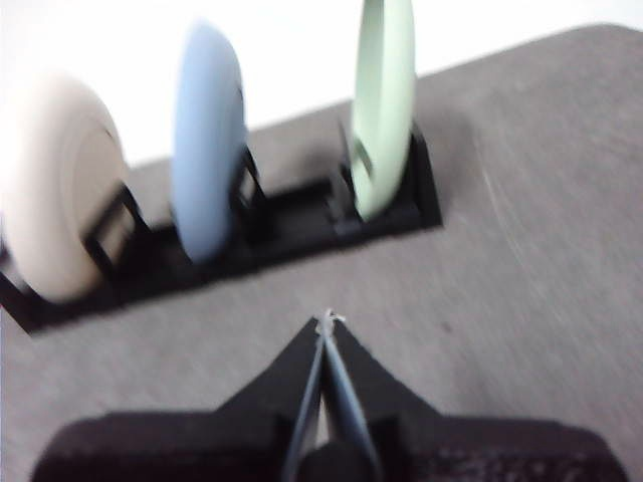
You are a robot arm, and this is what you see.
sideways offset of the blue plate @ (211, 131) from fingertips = Left 0.08 m
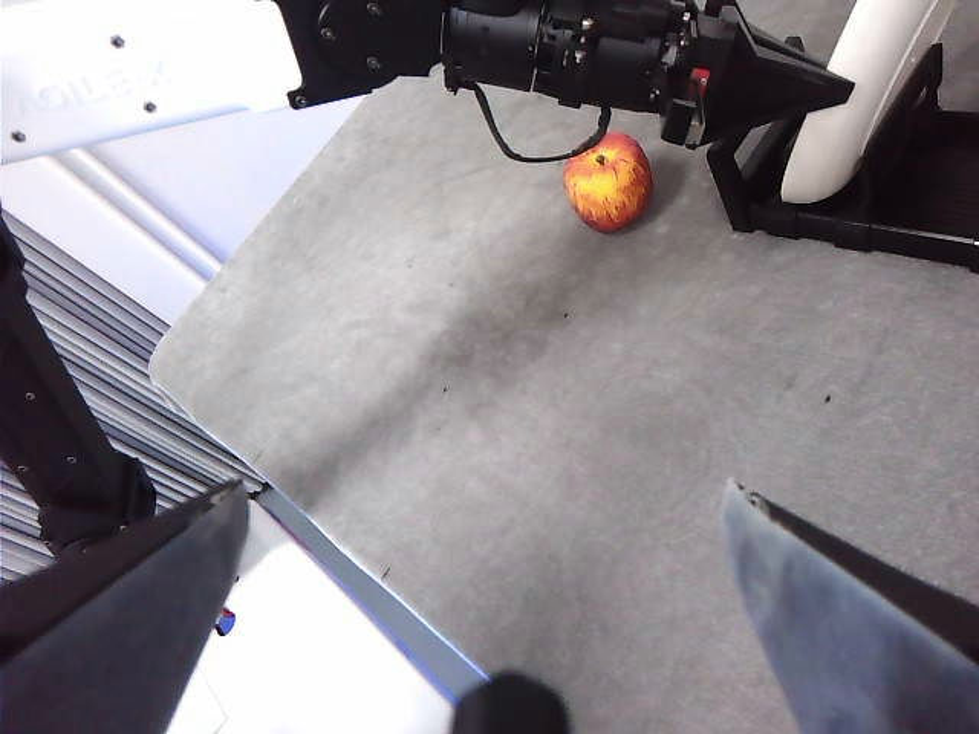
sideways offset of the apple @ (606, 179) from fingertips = Right 0.08 m
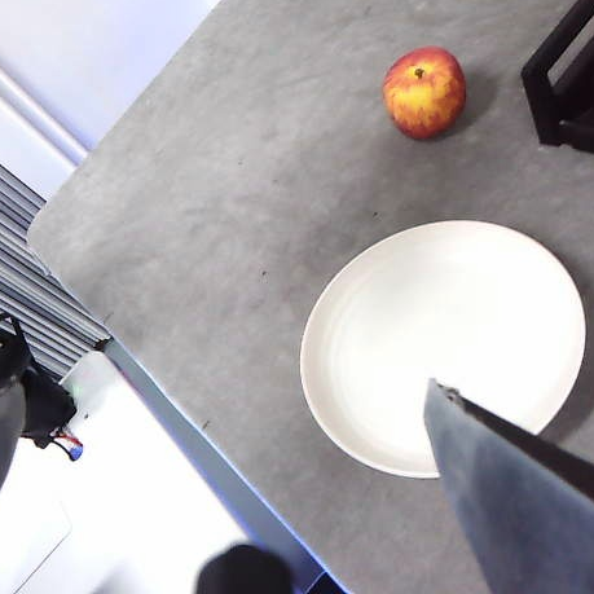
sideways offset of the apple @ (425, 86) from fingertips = Right 0.16 m
